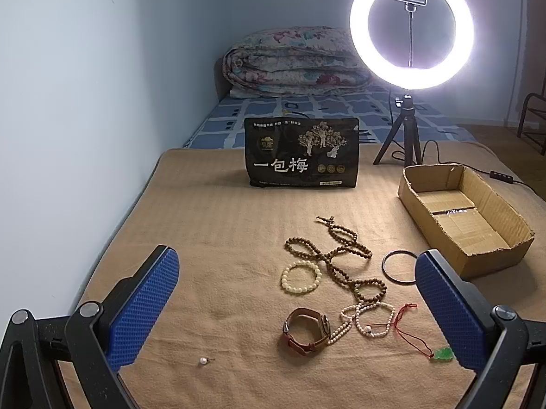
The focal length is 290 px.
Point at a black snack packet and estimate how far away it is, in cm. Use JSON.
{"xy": [286, 151], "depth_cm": 58.7}
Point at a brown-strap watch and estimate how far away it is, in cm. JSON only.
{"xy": [320, 318], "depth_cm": 31.8}
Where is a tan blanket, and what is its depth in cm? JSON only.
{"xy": [371, 399], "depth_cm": 22.6}
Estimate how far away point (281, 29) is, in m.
1.22
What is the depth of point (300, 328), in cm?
32.0
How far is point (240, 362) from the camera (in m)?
0.28
